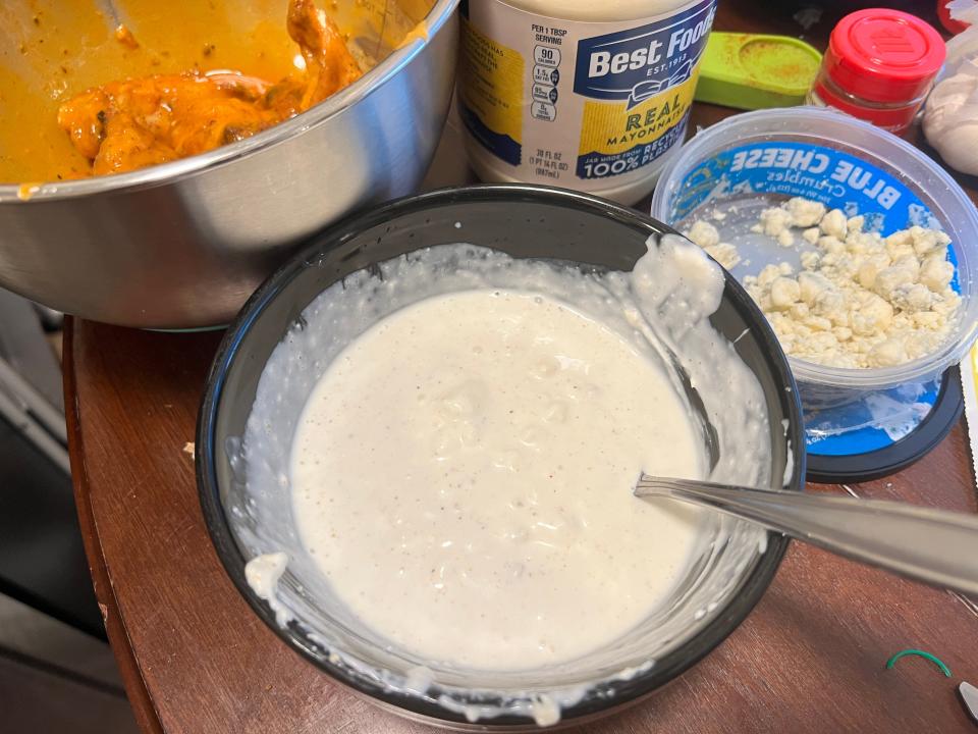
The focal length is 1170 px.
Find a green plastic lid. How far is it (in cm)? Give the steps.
Pixel: (756, 70)
Edge pixels: (700, 72), (817, 68)
Size in pixels = √((817 - 700)² + (72 - 68)²) = 117 px
Actual size ≈ 5.0 cm
Depth = focal length × actual size / size in pixels = 1170 × 5.0 / 117 = 50.0 cm
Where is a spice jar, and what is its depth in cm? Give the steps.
Pixel: (879, 67)
Edge pixels: (810, 103), (937, 33)
Size in pixels = √((937 - 810)² + (103 - 33)²) = 145 px
Actual size ≈ 5.7 cm
Depth = focal length × actual size / size in pixels = 1170 × 5.7 / 145 = 46.0 cm
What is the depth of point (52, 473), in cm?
58.6
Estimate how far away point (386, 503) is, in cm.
39.2
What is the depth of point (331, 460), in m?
0.404
